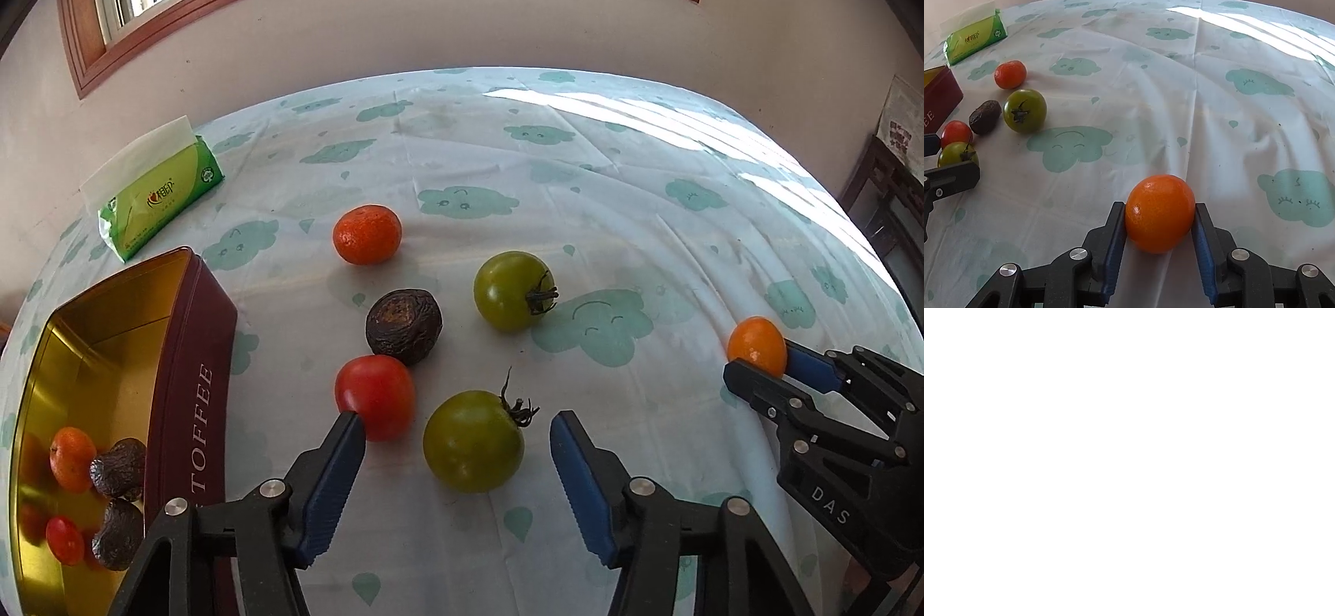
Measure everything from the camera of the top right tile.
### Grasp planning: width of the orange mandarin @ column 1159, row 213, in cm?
approx. 3.2 centimetres

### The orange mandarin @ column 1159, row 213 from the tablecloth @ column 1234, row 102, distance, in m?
approx. 0.132 metres

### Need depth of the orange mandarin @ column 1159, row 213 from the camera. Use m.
approx. 0.102 metres

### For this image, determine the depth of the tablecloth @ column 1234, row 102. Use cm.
approx. 19.5 centimetres

